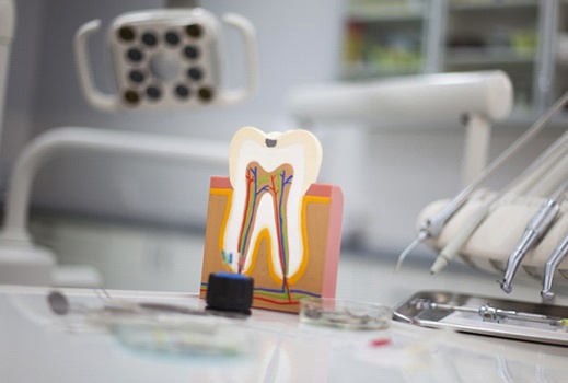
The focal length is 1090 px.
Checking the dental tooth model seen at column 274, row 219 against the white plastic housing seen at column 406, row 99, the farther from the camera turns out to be the white plastic housing.
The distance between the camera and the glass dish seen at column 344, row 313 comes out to 0.93 m.
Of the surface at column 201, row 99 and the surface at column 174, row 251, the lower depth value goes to the surface at column 201, row 99.
